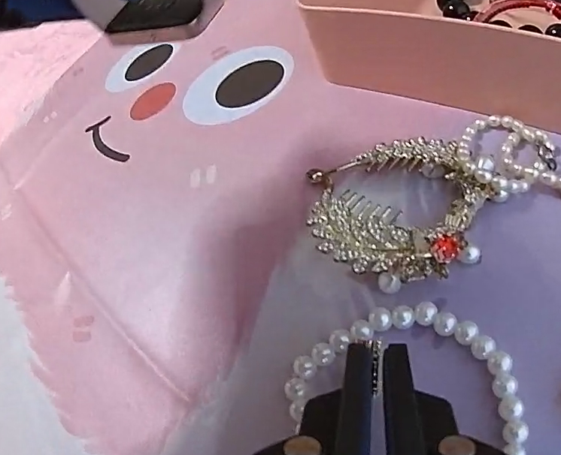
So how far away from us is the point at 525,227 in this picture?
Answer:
About 147 millimetres
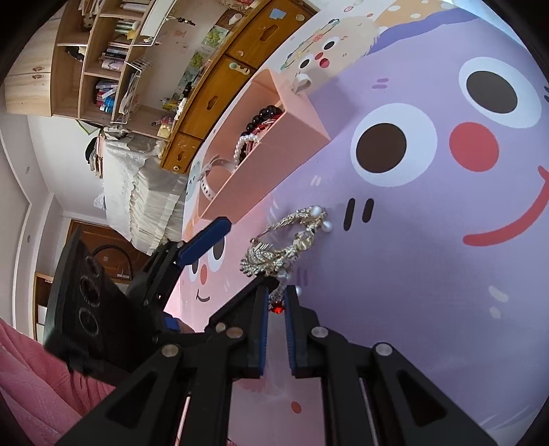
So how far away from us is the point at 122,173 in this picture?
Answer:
About 1183 millimetres
